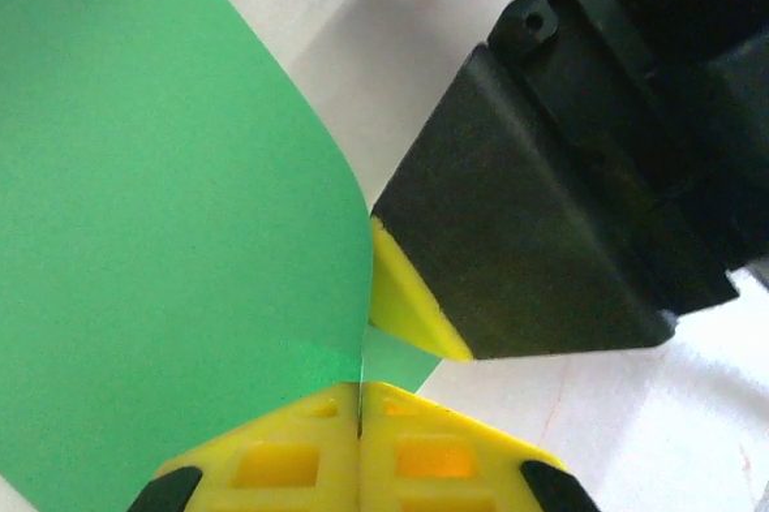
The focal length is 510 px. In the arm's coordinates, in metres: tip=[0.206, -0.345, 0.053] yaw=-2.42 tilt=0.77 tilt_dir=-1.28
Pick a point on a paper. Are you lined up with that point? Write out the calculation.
Paper: pixel (132, 235)
Spot straight below the gripper: (304, 392)
Offset right in the picture: about -0.042 m
Offset up in the picture: about 0.037 m
Picture right, in the arm's axes = (cos(yaw), sin(yaw)) = (cos(-2.42), sin(-2.42)) = (-0.751, -0.661)
Picture up, in the arm's axes = (-sin(yaw), cos(yaw)) = (0.661, -0.751)
Move = offset right * picture right + offset up * picture up = -0.042 * (-0.751, -0.661) + 0.037 * (0.661, -0.751) = (0.056, 0.000) m
Goal = tip + move = (0.206, -0.345) + (0.056, 0.000) = (0.262, -0.345) m
Length of the move = sqrt(0.056^2 + 0.000^2) = 0.056 m
Lined up (within 0.02 m)? 0.056 >= 0.02, so no
